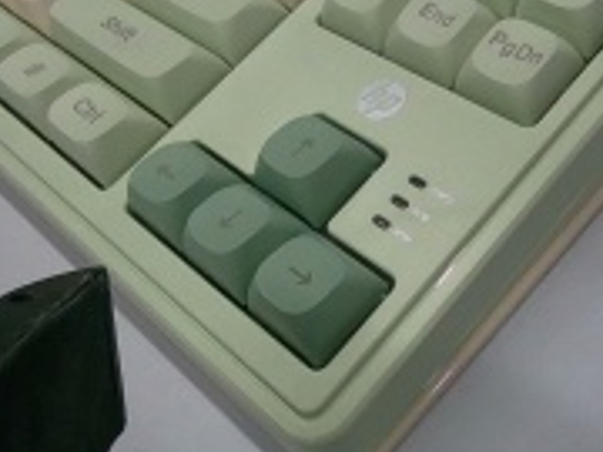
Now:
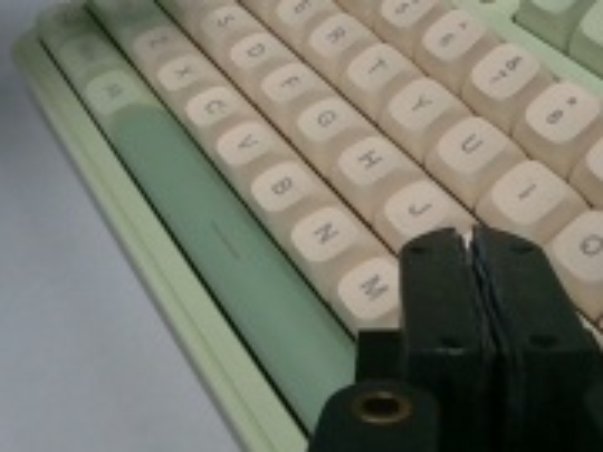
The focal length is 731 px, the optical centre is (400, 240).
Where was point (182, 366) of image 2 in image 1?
out of view
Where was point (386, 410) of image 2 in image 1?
on the gripper
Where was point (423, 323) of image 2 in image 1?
on the gripper
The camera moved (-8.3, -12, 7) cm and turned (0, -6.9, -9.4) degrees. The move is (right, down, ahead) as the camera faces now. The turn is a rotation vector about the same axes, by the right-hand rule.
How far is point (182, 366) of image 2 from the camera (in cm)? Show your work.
Match in image 1: out of view, so can't triangulate
Estimated depth ≈ 18.3 cm
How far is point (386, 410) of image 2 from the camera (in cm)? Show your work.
Match in image 1: it moves with the camera, so can't triangulate
Estimated depth ≈ 6.9 cm
